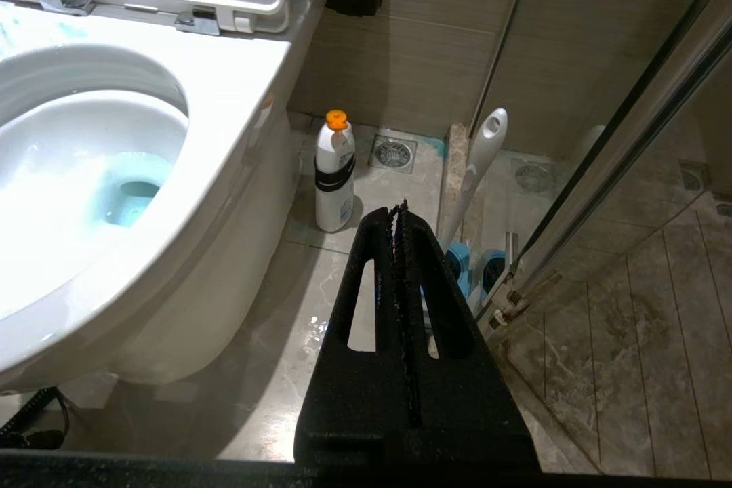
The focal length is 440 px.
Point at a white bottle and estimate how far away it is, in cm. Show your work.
Location: (333, 173)
Edge pixels: (314, 171), (354, 171)
Size in the image = 354 - 314 = 40 px
Real size ~ 7.0 cm
Depth = focal length * real size / size in the image = 440 * 7.0 / 40 = 77.0 cm
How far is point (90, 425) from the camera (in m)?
0.673
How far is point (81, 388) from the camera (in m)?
0.700
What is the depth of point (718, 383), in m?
0.733
